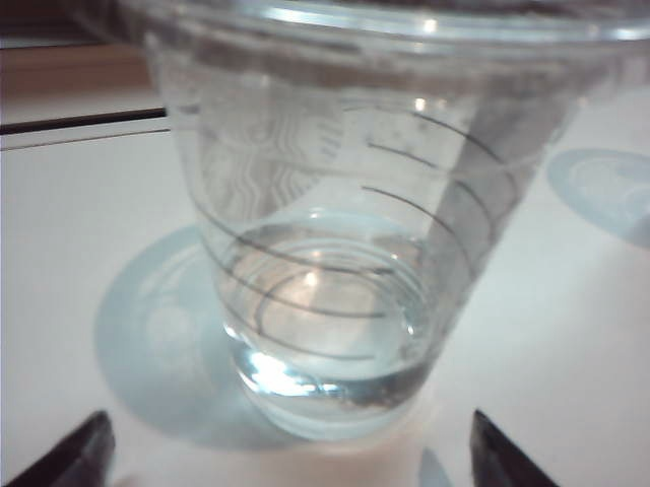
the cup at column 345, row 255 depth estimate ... 0.188 meters.
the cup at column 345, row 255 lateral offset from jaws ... Right by 0.013 meters.
